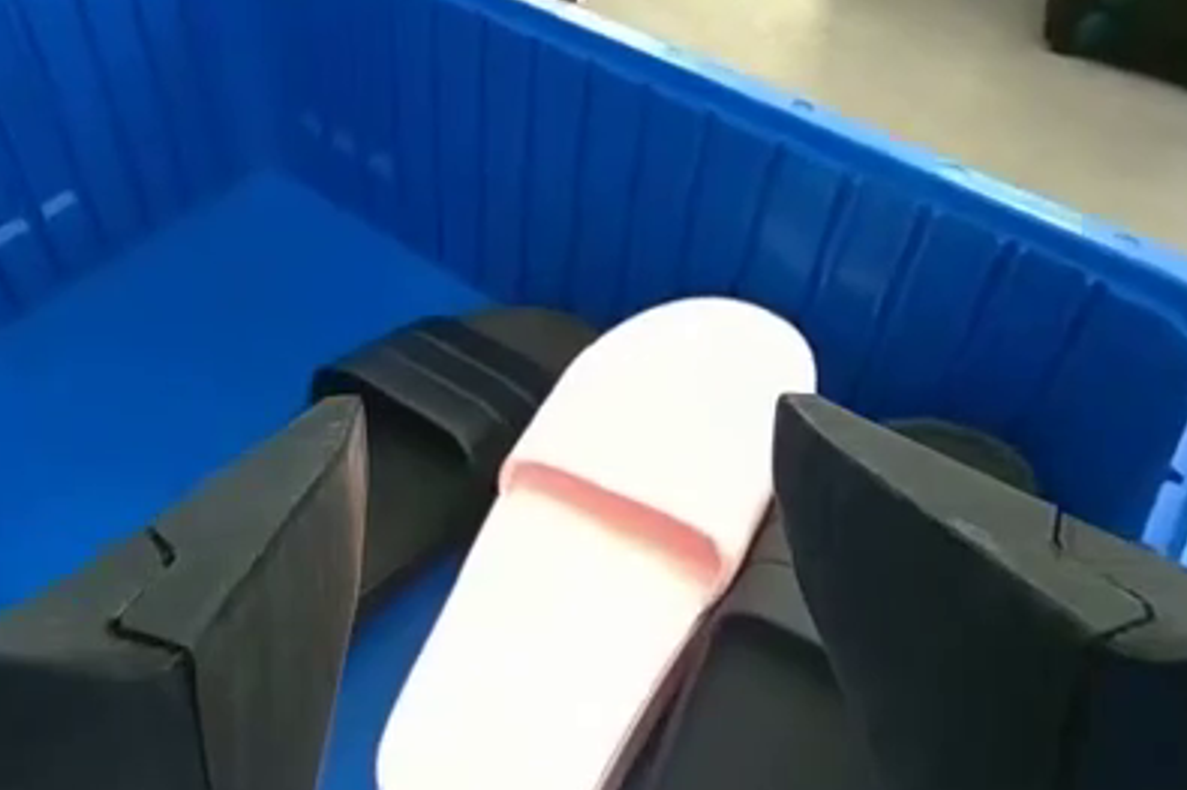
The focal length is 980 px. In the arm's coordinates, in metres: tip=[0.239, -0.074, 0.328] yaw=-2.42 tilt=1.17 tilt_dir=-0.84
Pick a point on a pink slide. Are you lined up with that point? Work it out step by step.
Pink slide: at (614, 518)
Spot straight below the gripper: below the picture
Gap right in the picture: about 0.029 m
Gap up in the picture: about 0.140 m
Picture right, in the arm's axes = (cos(yaw), sin(yaw)) = (cos(-2.42), sin(-2.42)) = (-0.751, -0.661)
Picture up, in the arm's axes = (-sin(yaw), cos(yaw)) = (0.661, -0.751)
Move = gap right * picture right + gap up * picture up = 0.029 * (-0.751, -0.661) + 0.140 * (0.661, -0.751) = (0.071, -0.124) m
Target = tip + move = (0.239, -0.074) + (0.071, -0.124) = (0.310, -0.198) m
Distance to move = sqrt(0.071^2 + (-0.124)^2) = 0.143 m
Lined up (within 0.02 m)? 0.143 >= 0.02, so no
